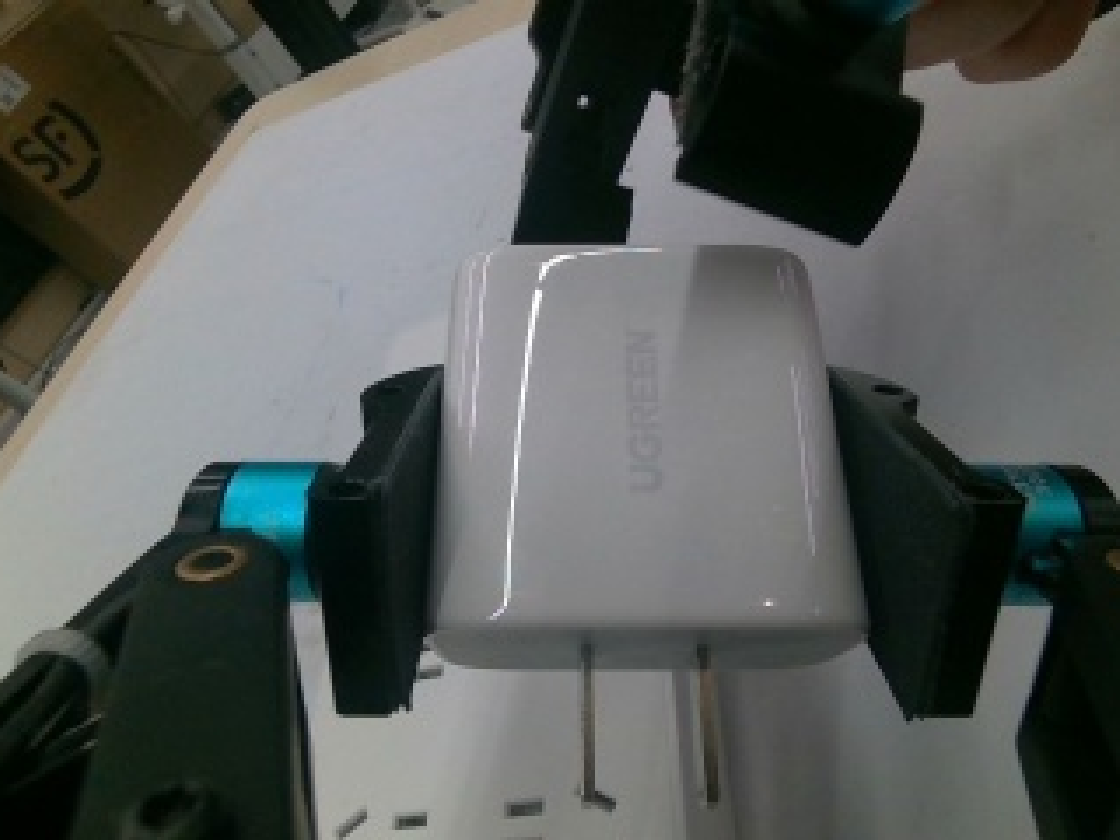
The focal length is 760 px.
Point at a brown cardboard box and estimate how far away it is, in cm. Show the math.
Location: (96, 148)
Endpoints: (6, 208), (145, 86)
Size in pixels = sqrt((145 - 6)^2 + (208 - 86)^2) = 185 px
Actual size ≈ 54.9 cm
Distance from the camera = focal length * actual size / size in pixels = 760 * 54.9 / 185 = 225.5 cm
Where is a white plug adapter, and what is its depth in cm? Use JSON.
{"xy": [642, 519], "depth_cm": 7.5}
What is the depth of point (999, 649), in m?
0.144
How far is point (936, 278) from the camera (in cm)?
20.3
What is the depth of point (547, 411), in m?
0.080
